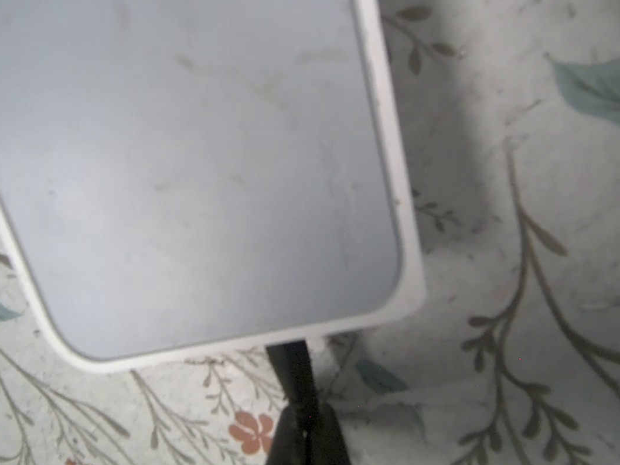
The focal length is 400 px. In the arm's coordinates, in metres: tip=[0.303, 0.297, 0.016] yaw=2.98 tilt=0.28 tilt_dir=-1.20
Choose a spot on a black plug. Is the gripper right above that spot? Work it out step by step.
Black plug: pixel (290, 366)
Where the gripper would land: (308, 407)
Gap right in the image ~ -0.003 m
Gap up in the image ~ 0.019 m
Image right, in the arm's axes = (cos(yaw), sin(yaw)) = (cos(2.98), sin(2.98)) = (-0.987, 0.161)
Image up, in the arm's axes = (-sin(yaw), cos(yaw)) = (-0.161, -0.987)
Move = gap right * image right + gap up * image up = -0.003 * (-0.987, 0.161) + 0.019 * (-0.161, -0.987) = (0.000, -0.019) m
Goal = tip + move = (0.303, 0.297) + (0.000, -0.019) = (0.303, 0.278) m
Distance to move = sqrt(0.000**2 + (-0.019)**2) = 0.019 m
Lined up (within 0.02 m)? 0.019 < 0.02, so yes
